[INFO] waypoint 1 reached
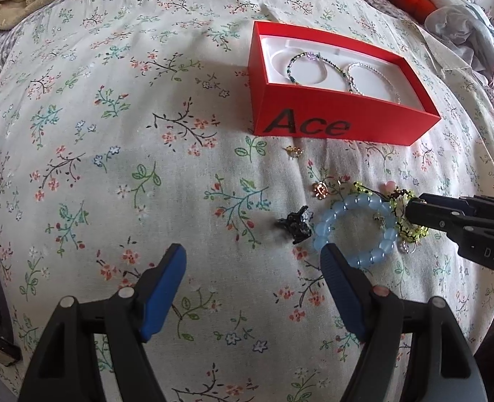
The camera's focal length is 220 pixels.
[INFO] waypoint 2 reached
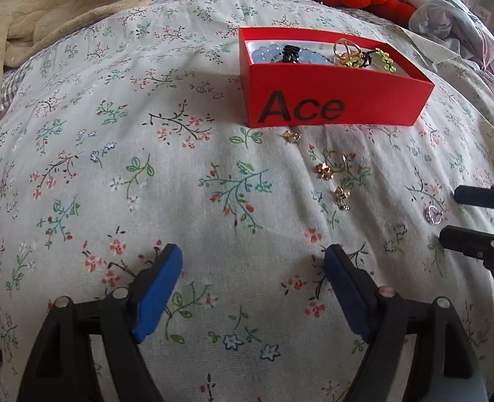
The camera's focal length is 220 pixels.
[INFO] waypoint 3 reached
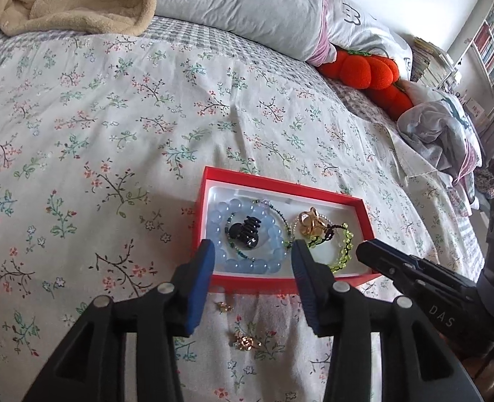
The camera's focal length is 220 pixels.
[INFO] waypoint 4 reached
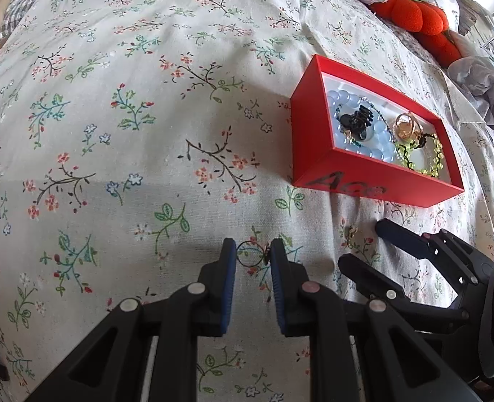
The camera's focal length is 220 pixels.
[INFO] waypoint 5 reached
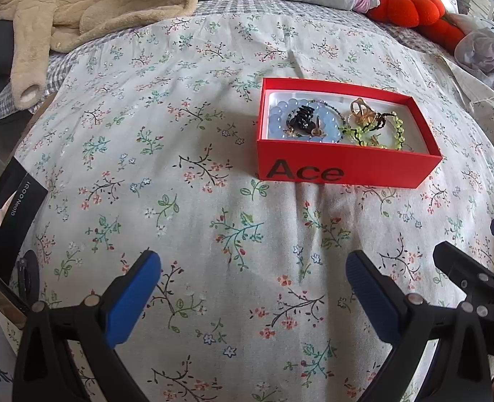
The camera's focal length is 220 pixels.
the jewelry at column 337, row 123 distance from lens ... 20 centimeters
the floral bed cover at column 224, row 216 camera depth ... 20 centimeters
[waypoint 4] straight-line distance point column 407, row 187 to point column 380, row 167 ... 5 centimeters
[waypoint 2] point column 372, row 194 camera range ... 14 centimeters
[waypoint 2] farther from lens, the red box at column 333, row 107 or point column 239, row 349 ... The red box at column 333, row 107
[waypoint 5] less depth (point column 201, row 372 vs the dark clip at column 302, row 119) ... Point column 201, row 372
